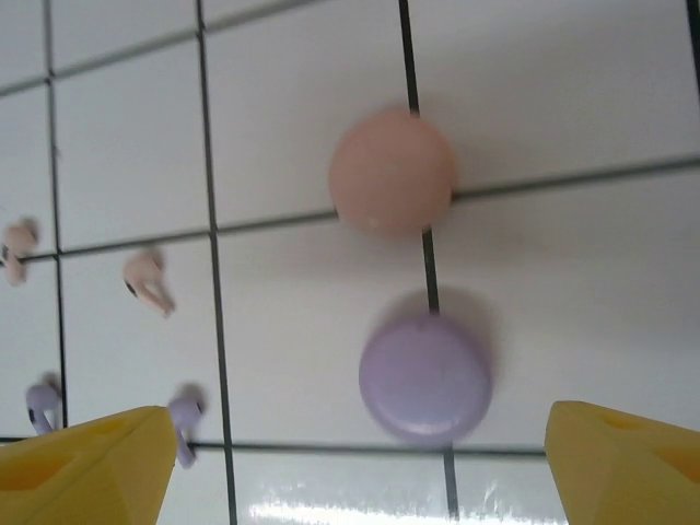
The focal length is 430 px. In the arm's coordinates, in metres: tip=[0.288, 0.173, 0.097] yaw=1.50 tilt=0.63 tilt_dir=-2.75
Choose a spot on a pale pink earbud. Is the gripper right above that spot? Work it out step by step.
Pale pink earbud: at (142, 268)
Where the gripper would land: (416, 376)
Gap right in the image: about -0.136 m
Gap up in the image: about 0.047 m
Image right, in the arm's axes = (cos(yaw), sin(yaw)) = (cos(1.50), sin(1.50)) = (0.071, 0.997)
Image up, in the arm's axes = (-sin(yaw), cos(yaw)) = (-0.997, 0.071)
Move = gap right * image right + gap up * image up = -0.136 * (0.071, 0.997) + 0.047 * (-0.997, 0.071) = (-0.057, -0.132) m
New position = tip + move = (0.288, 0.173) + (-0.057, -0.132) = (0.231, 0.041) m
Distance to move = sqrt((-0.057)^2 + (-0.132)^2) = 0.144 m
Lined up (within 0.02 m)? 0.144 >= 0.02, so no
